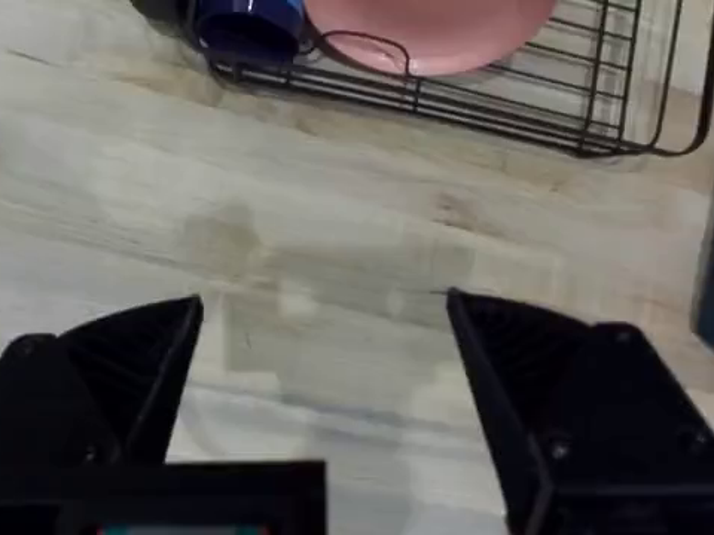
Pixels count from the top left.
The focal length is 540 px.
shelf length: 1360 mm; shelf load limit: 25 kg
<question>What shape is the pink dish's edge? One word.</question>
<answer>Curved</answer>
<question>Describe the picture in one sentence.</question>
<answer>A black two-fingered gripper is held open over a pale wood-grain surface, with a black wire rack holding a pink dish and a dark blue cup at the top.</answer>
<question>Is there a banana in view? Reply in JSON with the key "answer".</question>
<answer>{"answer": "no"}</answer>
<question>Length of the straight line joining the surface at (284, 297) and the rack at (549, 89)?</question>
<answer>30 cm</answer>
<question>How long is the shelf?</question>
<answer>The shelf is 1360 mm long.</answer>
